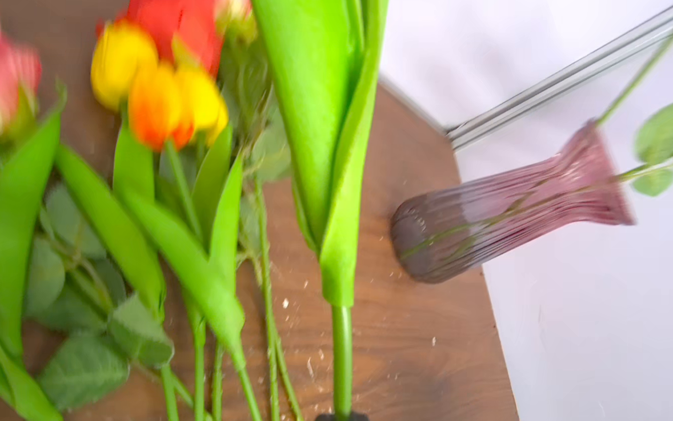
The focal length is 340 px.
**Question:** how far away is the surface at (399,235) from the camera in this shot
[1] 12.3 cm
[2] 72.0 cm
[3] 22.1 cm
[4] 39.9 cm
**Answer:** [4] 39.9 cm

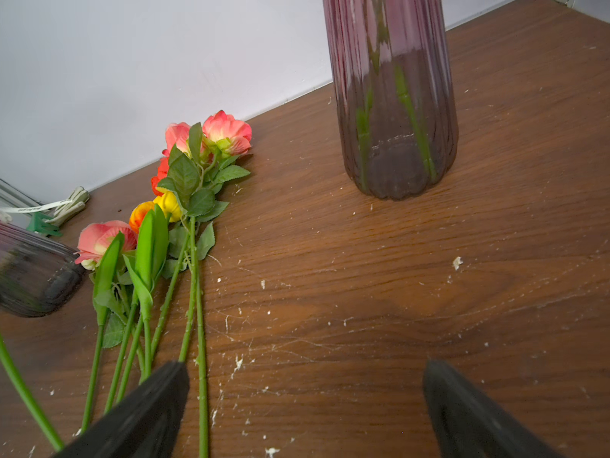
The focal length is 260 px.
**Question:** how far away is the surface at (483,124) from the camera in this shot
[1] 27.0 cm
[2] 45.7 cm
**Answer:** [1] 27.0 cm

